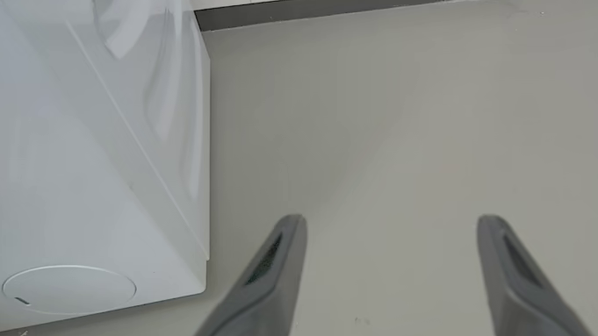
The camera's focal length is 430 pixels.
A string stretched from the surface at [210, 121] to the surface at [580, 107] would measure 0.617 m.
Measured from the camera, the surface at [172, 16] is 0.643 m away.
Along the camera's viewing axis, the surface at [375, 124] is 0.698 m out.
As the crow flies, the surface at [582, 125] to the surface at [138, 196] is 0.639 m.
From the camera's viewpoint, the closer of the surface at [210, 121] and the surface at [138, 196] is the surface at [138, 196].
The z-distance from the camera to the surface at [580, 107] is 0.659 m.
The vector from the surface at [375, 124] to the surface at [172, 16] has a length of 0.322 m.
